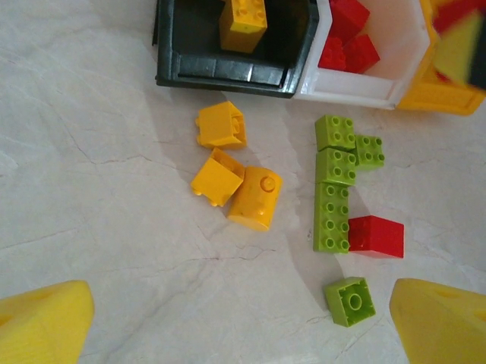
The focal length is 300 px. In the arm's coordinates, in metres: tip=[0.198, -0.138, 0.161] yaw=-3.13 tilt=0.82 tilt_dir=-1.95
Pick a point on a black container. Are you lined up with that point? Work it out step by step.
Black container: pixel (193, 61)
Where the gripper would land if lowered straight down: (168, 281)
Gap right in the image ≈ 0.003 m
Gap up in the image ≈ 0.161 m
Image right, in the arm's axes = (cos(yaw), sin(yaw)) = (cos(-3.13), sin(-3.13)) = (-1.000, -0.012)
Image up, in the arm's axes = (-sin(yaw), cos(yaw)) = (0.012, -1.000)
Move = gap right * image right + gap up * image up = 0.003 * (-1.000, -0.012) + 0.161 * (0.012, -1.000) = (-0.001, -0.161) m
Goal = tip + move = (0.198, -0.138) + (-0.001, -0.161) = (0.197, -0.299) m
Length of the move = sqrt((-0.001)^2 + (-0.161)^2) = 0.161 m
Lined up (within 0.02 m)? 0.161 >= 0.02, so no
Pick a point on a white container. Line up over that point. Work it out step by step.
White container: pixel (396, 28)
Where the gripper would land if lowered straight down: (168, 281)
Gap right in the image ≈ 0.200 m
Gap up in the image ≈ 0.238 m
Image right, in the arm's axes = (cos(yaw), sin(yaw)) = (cos(-3.13), sin(-3.13)) = (-1.000, -0.012)
Image up, in the arm's axes = (-sin(yaw), cos(yaw)) = (0.012, -1.000)
Move = gap right * image right + gap up * image up = 0.200 * (-1.000, -0.012) + 0.238 * (0.012, -1.000) = (-0.197, -0.240) m
Goal = tip + move = (0.198, -0.138) + (-0.197, -0.240) = (0.001, -0.378) m
Length of the move = sqrt((-0.197)^2 + (-0.240)^2) = 0.310 m
Lined up to begin with (within 0.02 m)? 0.310 >= 0.02, so no
